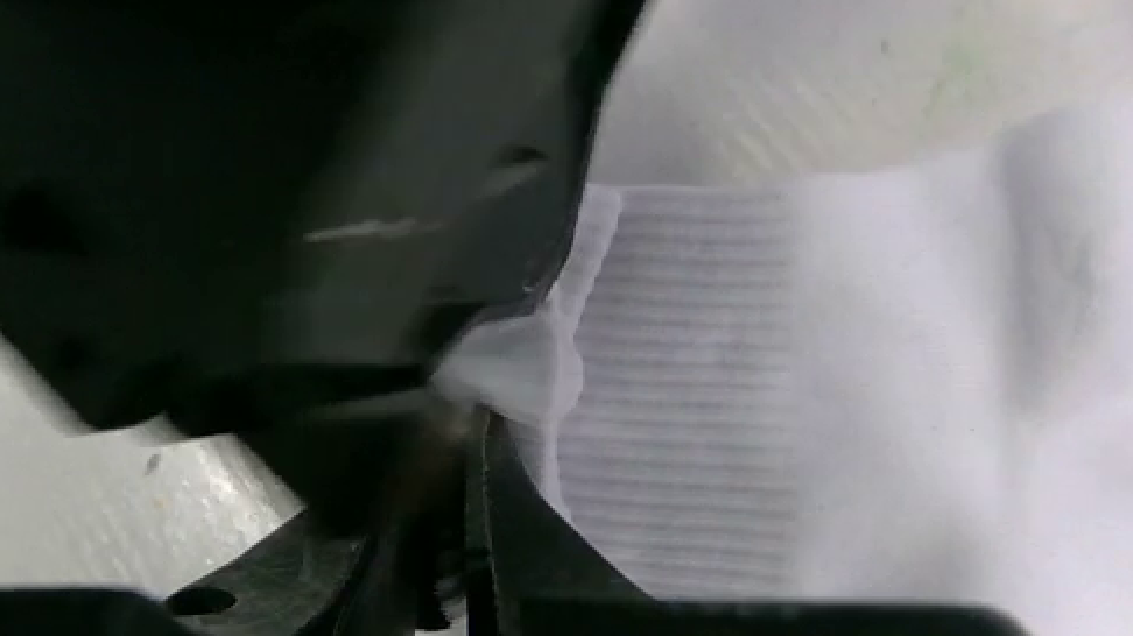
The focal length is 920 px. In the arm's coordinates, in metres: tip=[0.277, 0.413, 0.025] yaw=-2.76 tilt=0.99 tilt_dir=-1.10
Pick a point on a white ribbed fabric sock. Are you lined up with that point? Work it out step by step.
White ribbed fabric sock: pixel (915, 383)
Where the gripper would land if lowered vertically: (463, 434)
Error right in the picture: about 0.078 m
Error up in the picture: about 0.009 m
Picture right, in the arm's axes = (cos(yaw), sin(yaw)) = (cos(-2.76), sin(-2.76)) = (-0.928, -0.372)
Picture up, in the arm's axes = (-sin(yaw), cos(yaw)) = (0.372, -0.928)
Move = error right * picture right + error up * picture up = 0.078 * (-0.928, -0.372) + 0.009 * (0.372, -0.928) = (-0.069, -0.037) m
Target = tip + move = (0.277, 0.413) + (-0.069, -0.037) = (0.208, 0.376) m
Length of the move = sqrt((-0.069)^2 + (-0.037)^2) = 0.078 m
Lined up (within 0.02 m)? 0.078 >= 0.02, so no
